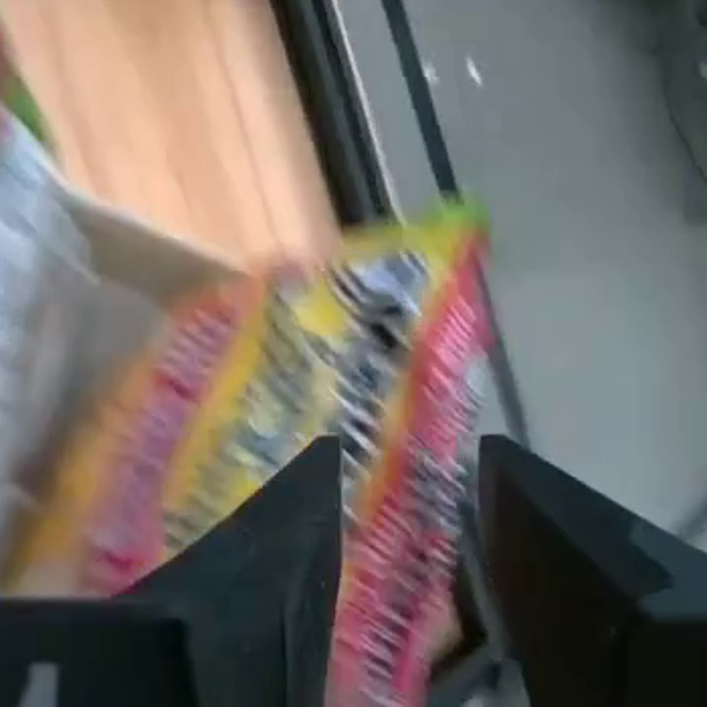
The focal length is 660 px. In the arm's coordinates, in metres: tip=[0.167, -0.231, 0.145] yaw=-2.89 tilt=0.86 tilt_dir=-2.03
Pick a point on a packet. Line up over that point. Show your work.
Packet: at (384, 384)
Where the gripper would land: (124, 486)
Gap right in the picture ~ 0.007 m
Gap up in the picture ~ 0.016 m
Picture right, in the arm's axes = (cos(yaw), sin(yaw)) = (cos(-2.89), sin(-2.89)) = (-0.969, -0.249)
Picture up, in the arm's axes = (-sin(yaw), cos(yaw)) = (0.249, -0.969)
Move = gap right * picture right + gap up * picture up = 0.007 * (-0.969, -0.249) + 0.016 * (0.249, -0.969) = (-0.003, -0.017) m
Goal = tip + move = (0.167, -0.231) + (-0.003, -0.017) = (0.164, -0.248) m
Distance to move = sqrt((-0.003)**2 + (-0.017)**2) = 0.017 m
Lined up to begin with (within 0.02 m)? 0.017 < 0.02, so yes
